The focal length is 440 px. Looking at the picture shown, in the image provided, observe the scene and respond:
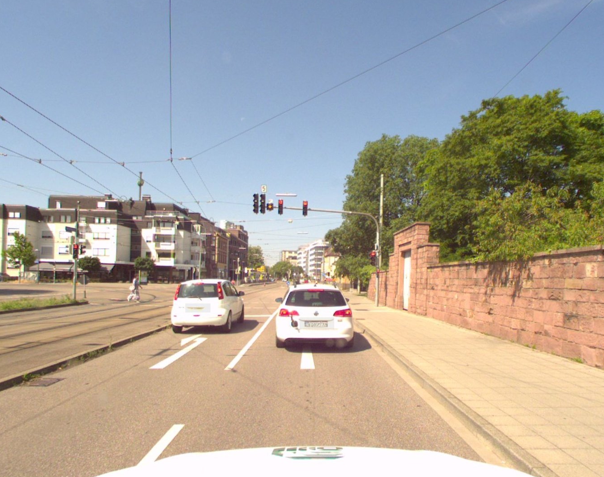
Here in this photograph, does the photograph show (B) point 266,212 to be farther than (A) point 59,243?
No

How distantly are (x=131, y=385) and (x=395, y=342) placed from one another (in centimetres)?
568

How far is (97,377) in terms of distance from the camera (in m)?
6.79

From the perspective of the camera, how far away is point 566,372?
6.41m

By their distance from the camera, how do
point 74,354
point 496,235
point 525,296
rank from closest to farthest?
point 74,354
point 525,296
point 496,235

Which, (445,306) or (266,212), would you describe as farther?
(266,212)

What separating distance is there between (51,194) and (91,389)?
85.7 meters

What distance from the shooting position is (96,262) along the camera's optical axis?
70.8 metres

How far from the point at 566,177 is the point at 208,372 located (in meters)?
20.8

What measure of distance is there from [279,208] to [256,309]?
6.50 meters

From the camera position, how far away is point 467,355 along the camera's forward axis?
7.90 meters

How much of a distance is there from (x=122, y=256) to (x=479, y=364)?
79.5 metres

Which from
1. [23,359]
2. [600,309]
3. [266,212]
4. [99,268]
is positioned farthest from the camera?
[99,268]

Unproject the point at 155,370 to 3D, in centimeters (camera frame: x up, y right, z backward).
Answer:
(-226, -253, -735)

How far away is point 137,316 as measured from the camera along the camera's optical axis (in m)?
16.7

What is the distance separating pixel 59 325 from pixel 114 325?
155cm

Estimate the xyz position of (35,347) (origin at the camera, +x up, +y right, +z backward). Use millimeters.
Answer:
(-2285, -5656, -9052)

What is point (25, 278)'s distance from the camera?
6776 centimetres

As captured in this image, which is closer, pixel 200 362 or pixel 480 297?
pixel 200 362

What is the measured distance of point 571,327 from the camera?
7547mm

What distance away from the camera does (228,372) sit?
23.6ft

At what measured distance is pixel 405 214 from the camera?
34.2 metres

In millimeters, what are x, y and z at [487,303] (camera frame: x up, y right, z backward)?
(-1668, 4765, -11117)
